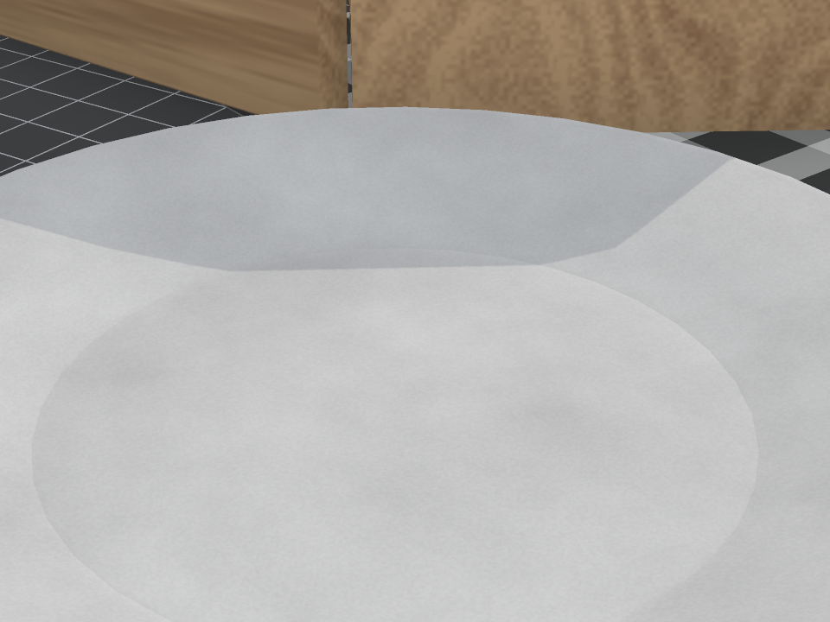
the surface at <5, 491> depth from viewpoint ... 27.0cm
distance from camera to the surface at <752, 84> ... 43.7cm
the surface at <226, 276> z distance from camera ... 35.0cm
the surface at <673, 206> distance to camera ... 36.3cm
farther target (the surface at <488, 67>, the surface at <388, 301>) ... The surface at <488, 67>
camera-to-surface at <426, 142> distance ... 39.2cm
